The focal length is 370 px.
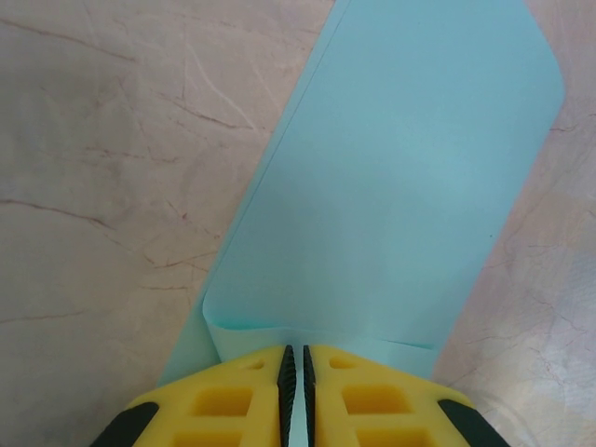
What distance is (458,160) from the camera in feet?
0.36

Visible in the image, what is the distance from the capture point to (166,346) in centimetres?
7.3

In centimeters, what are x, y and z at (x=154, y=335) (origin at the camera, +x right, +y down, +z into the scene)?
(-2.7, 2.2, 7.1)

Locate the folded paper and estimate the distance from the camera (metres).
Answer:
(400, 186), 0.099 metres

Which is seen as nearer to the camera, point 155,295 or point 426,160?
point 155,295

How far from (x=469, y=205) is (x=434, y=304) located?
0.116 feet

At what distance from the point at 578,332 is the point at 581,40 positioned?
0.580 feet

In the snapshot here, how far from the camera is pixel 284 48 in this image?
7.1 centimetres

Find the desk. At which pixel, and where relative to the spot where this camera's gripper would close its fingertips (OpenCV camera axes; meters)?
[93, 186], offset (-0.033, -0.041, -0.034)

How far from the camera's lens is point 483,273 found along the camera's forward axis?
13.7 cm

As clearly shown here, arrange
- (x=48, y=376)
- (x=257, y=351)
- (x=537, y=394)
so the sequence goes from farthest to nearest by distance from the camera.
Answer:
(x=537, y=394) → (x=257, y=351) → (x=48, y=376)

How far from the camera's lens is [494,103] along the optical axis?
0.11 m

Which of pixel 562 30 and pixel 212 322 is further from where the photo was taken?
pixel 562 30

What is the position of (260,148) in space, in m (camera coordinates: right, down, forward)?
(-0.007, -0.015, 0.074)

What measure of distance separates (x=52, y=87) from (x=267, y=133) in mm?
37

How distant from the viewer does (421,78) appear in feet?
0.30

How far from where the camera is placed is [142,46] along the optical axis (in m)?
0.06

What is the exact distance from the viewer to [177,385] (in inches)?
2.69

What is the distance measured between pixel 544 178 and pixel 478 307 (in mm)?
58
